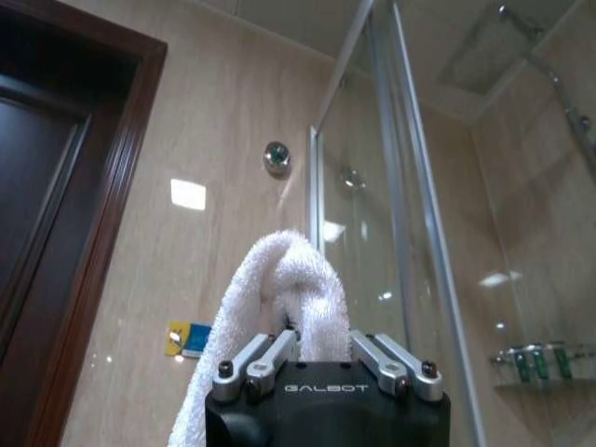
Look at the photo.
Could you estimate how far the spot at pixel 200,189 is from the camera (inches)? 34.6 in
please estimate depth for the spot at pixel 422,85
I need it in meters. 1.295 m
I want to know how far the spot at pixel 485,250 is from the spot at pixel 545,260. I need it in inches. 7.7 in
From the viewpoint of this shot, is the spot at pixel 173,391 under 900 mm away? yes
